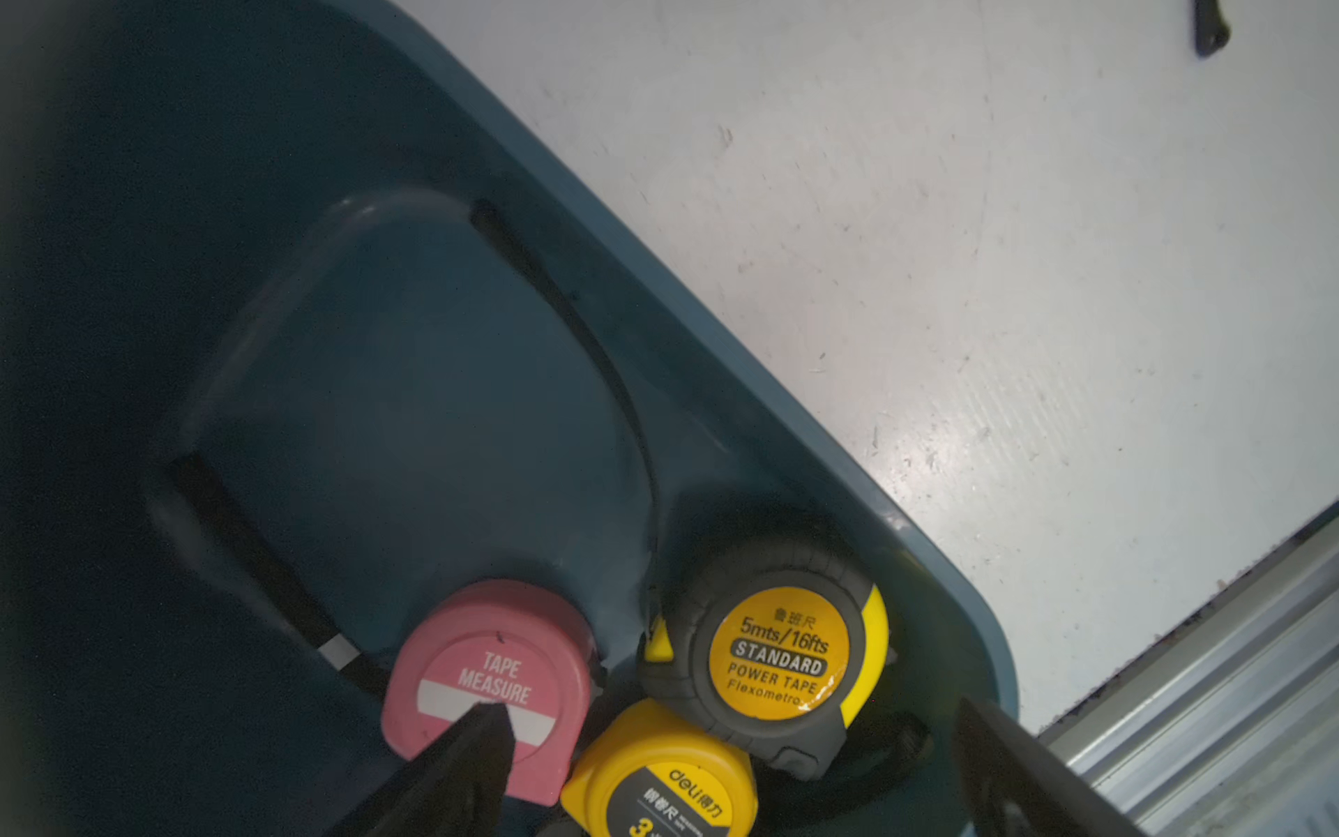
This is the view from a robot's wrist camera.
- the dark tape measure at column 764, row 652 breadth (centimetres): 6.1
